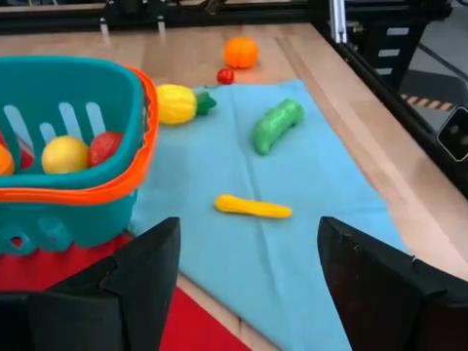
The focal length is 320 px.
Q1. whats the distance gripper tips -> the red cloth seen at [10, 273]
Give it in inches. Roughly is fine. Leave out the unit.
A1. 9

Q2. whats the distance gripper tips -> the lemon seen at [65, 151]
Give it in inches. Roughly is fine. Leave out the unit.
A2. 9

